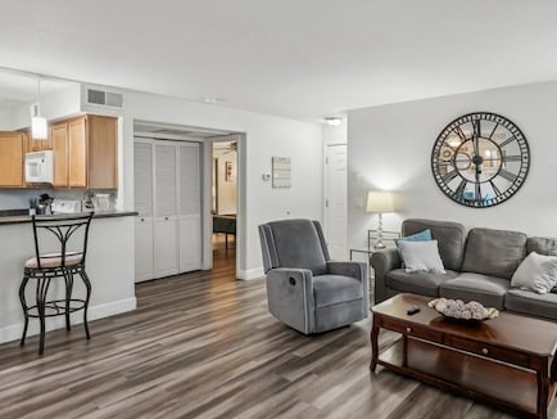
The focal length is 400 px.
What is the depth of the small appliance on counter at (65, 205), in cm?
520.5
